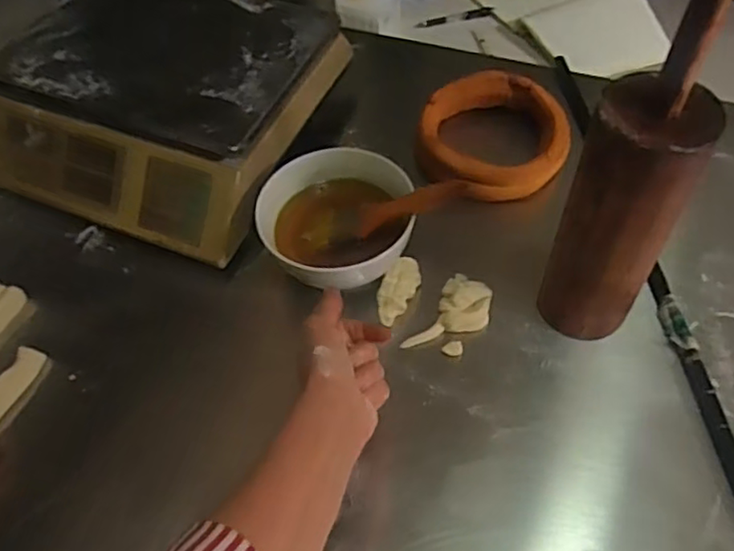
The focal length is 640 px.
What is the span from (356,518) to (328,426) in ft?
0.465

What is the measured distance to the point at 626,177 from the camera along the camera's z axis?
1.402 ft

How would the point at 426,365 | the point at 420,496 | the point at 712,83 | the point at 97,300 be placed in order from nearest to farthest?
the point at 420,496, the point at 426,365, the point at 97,300, the point at 712,83

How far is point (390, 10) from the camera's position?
3.945 feet

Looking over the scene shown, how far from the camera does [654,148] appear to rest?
0.399 metres

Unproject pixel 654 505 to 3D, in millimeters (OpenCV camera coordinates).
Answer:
(226, 181, 503)

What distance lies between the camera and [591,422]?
553mm

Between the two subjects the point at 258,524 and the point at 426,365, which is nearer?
the point at 258,524

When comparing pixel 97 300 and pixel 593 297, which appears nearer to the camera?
pixel 593 297

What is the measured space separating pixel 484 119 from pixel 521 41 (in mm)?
462

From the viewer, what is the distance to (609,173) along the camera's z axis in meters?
0.435

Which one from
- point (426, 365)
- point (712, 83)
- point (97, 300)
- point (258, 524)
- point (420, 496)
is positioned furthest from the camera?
point (712, 83)

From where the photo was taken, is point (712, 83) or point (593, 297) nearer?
point (593, 297)

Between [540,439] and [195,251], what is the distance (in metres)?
0.381

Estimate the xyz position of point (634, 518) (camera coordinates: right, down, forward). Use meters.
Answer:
(0.208, 0.189, 0.498)

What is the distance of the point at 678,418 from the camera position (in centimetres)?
54.5

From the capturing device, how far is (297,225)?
633 millimetres

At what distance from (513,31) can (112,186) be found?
815mm

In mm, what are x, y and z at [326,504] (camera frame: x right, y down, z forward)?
(-24, 136, 381)

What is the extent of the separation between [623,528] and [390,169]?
38.1cm

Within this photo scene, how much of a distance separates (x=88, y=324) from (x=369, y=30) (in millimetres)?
811

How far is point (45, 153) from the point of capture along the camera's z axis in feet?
2.352

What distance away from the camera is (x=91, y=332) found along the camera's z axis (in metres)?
0.635
